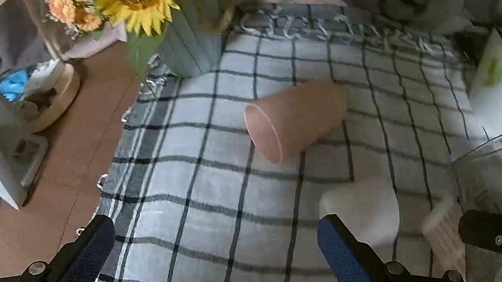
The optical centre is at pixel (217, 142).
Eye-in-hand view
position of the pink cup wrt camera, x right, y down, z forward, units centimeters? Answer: 6.8, -2.4, 23.1
